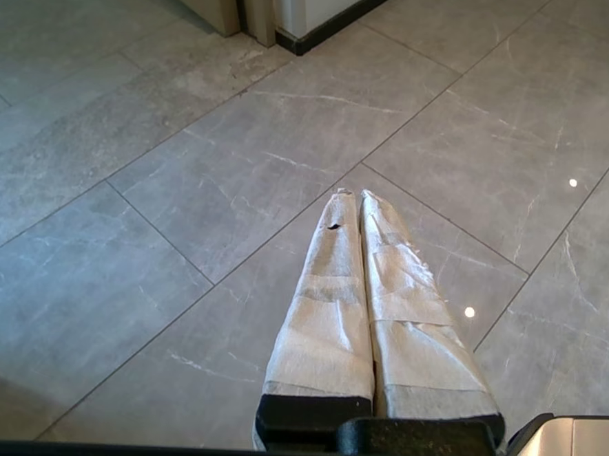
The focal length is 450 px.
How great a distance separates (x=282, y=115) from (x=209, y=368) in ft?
2.025

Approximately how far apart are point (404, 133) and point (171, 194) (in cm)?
54.2

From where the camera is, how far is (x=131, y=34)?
129.4 centimetres

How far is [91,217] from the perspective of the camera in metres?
0.915

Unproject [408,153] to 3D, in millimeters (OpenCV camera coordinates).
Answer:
(234, -167, 1001)

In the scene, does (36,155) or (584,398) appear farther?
(36,155)

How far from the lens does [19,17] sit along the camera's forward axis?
4.461 feet

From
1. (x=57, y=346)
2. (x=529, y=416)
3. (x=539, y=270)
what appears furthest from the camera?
(x=539, y=270)

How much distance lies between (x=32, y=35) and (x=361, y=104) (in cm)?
98.6

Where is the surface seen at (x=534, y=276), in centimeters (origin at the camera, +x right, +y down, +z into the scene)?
(42.7, 9.0, 81.9)

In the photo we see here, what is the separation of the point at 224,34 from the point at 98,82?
0.366 metres

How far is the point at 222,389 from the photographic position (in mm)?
716

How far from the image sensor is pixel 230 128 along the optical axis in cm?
105.8

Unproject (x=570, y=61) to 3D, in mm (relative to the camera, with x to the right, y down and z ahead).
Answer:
(714, -449, 1179)

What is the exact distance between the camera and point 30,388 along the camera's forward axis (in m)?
0.723

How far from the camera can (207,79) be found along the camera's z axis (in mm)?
1165

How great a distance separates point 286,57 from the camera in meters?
1.212

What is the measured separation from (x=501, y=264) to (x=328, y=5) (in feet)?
2.652

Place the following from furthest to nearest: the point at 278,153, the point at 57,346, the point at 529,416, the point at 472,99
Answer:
the point at 472,99, the point at 278,153, the point at 57,346, the point at 529,416

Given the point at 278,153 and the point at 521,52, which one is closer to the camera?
the point at 278,153

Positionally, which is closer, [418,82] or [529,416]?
[529,416]

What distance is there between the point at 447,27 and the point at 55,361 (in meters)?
1.271

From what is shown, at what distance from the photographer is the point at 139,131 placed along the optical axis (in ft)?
3.482
